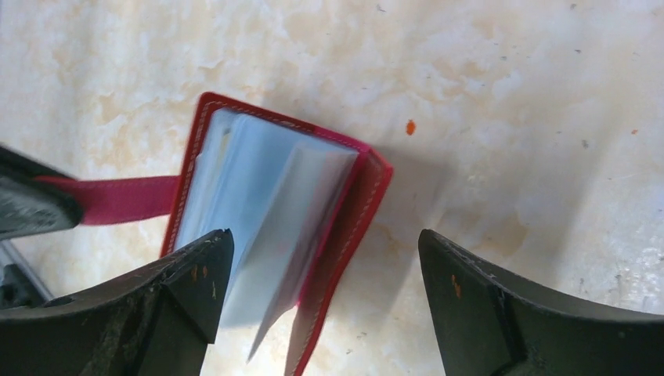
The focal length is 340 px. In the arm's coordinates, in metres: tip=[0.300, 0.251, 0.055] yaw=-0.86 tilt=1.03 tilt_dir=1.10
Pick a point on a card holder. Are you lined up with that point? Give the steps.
Card holder: at (218, 189)
Spot straight below the gripper: (363, 231)
Error right in the picture ≈ -0.041 m
Error up in the picture ≈ 0.020 m
Picture right, in the arm's axes = (cos(yaw), sin(yaw)) = (cos(-0.86), sin(-0.86)) = (0.652, -0.758)
Picture up, in the arm's axes = (-sin(yaw), cos(yaw)) = (0.758, 0.652)
Move = error right * picture right + error up * picture up = -0.041 * (0.652, -0.758) + 0.020 * (0.758, 0.652) = (-0.012, 0.044) m
Goal = tip + move = (0.300, 0.251) + (-0.012, 0.044) = (0.288, 0.295) m
Length of the move = sqrt((-0.012)^2 + 0.044^2) = 0.046 m
Lined up (within 0.02 m)? 0.046 >= 0.02, so no
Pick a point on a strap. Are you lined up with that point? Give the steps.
Strap: at (123, 200)
Spot straight below the gripper: (363, 231)
Error right in the picture ≈ -0.065 m
Error up in the picture ≈ 0.015 m
Picture right, in the arm's axes = (cos(yaw), sin(yaw)) = (cos(-0.86), sin(-0.86)) = (0.652, -0.758)
Picture up, in the arm's axes = (-sin(yaw), cos(yaw)) = (0.758, 0.652)
Move = error right * picture right + error up * picture up = -0.065 * (0.652, -0.758) + 0.015 * (0.758, 0.652) = (-0.031, 0.059) m
Goal = tip + move = (0.300, 0.251) + (-0.031, 0.059) = (0.269, 0.310) m
Length of the move = sqrt((-0.031)^2 + 0.059^2) = 0.067 m
Lined up (within 0.02 m)? 0.067 >= 0.02, so no
